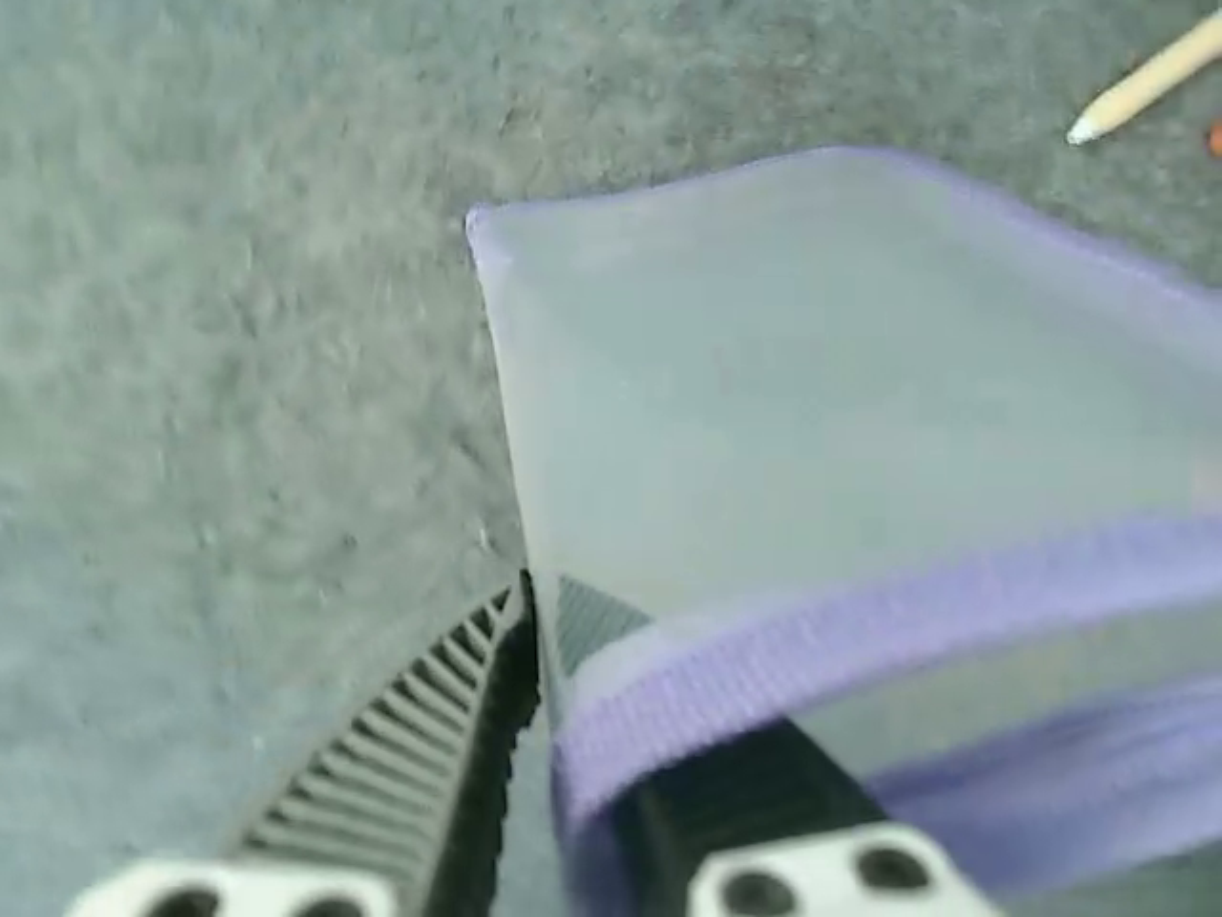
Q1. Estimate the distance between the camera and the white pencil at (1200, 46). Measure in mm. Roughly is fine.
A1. Along the camera's viewing axis, the white pencil at (1200, 46) is 273 mm out.

